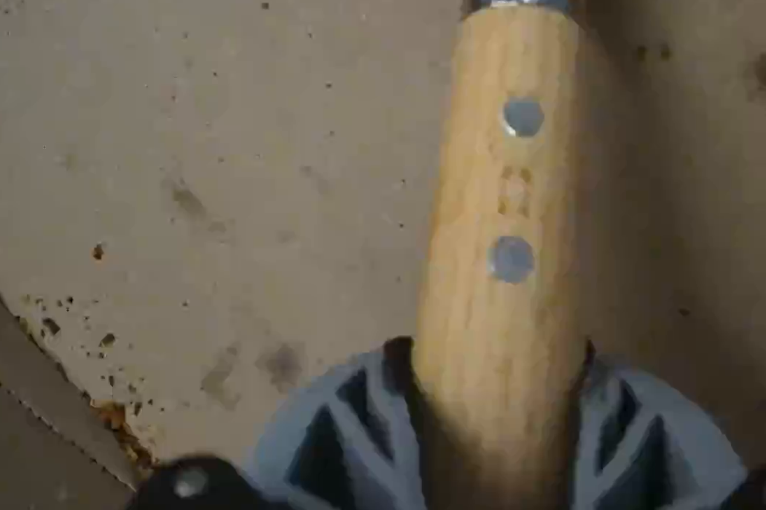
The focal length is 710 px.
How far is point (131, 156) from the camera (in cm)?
17.6
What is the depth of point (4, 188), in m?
0.180
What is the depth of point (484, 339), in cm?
8.9
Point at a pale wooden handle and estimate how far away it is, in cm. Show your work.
Pixel: (501, 349)
Edge pixels: (414, 362), (582, 362)
Apparent size = 582 - 414 = 168 px
Physical size ≈ 2.2 cm
Distance from the camera = focal length × physical size / apparent size = 710 × 2.2 / 168 = 9.3 cm
